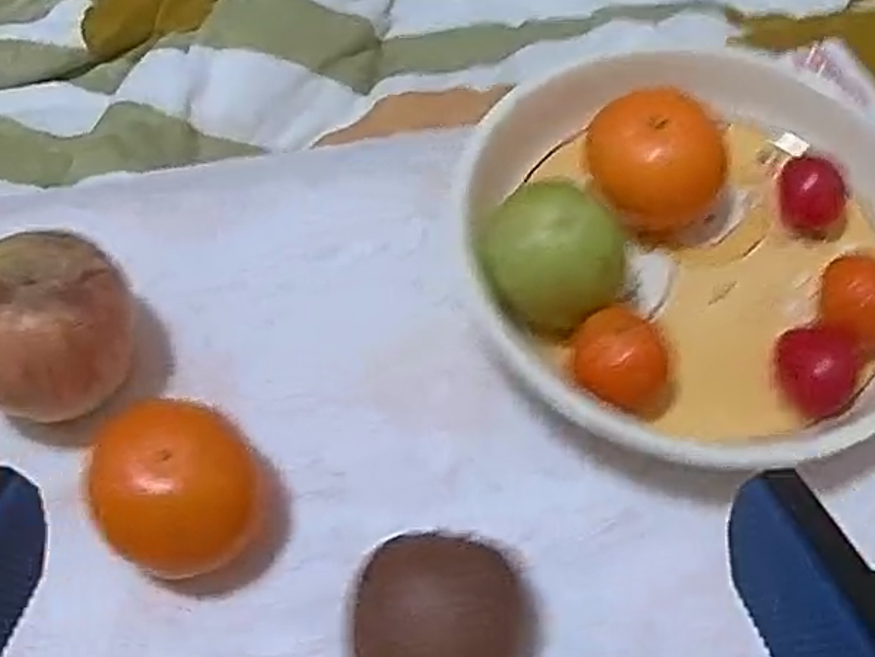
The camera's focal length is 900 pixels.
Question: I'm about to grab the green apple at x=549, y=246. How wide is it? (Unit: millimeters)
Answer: My estimate is 48 millimeters.

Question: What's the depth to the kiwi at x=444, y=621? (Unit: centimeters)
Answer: About 23 centimeters from the camera.

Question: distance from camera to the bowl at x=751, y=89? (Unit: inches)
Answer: Close to 15 inches.

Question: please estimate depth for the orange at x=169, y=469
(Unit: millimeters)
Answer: Looks like 260 millimeters.

